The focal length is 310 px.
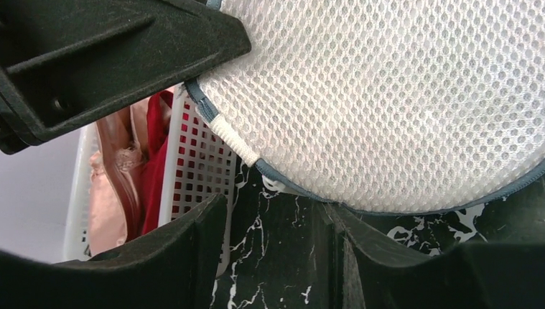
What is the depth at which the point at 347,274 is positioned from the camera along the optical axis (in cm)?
8.5

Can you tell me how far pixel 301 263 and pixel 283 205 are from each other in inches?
2.30

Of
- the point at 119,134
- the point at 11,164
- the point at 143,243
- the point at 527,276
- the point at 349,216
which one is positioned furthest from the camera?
the point at 11,164

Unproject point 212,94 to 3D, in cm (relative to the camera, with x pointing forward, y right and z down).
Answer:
(12.5, -2.4, -2.4)

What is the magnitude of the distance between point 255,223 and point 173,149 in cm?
12.1

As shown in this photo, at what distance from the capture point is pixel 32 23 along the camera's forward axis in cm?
10.9

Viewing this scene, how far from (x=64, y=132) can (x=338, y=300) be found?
11.0 cm

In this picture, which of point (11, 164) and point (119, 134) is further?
point (11, 164)

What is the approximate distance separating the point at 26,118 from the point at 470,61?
0.16m

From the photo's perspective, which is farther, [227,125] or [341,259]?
[227,125]

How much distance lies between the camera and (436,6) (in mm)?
115

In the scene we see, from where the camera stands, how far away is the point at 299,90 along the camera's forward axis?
4.76 inches

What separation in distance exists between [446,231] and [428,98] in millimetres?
124

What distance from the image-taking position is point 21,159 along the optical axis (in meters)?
0.57

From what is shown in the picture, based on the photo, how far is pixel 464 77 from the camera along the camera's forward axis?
0.12 m

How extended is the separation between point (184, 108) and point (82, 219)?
10.46 inches

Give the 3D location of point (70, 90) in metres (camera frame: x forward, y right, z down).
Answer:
(0.117, -0.074, -0.023)

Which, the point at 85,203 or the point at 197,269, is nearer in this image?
the point at 197,269

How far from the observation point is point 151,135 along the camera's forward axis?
352 millimetres

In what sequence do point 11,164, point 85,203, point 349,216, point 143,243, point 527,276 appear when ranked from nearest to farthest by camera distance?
point 527,276
point 143,243
point 349,216
point 85,203
point 11,164

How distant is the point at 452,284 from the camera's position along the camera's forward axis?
40 millimetres

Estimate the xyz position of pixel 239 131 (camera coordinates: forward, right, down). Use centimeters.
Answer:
(12.5, -1.3, -0.9)

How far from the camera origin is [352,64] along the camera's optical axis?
11.8 cm
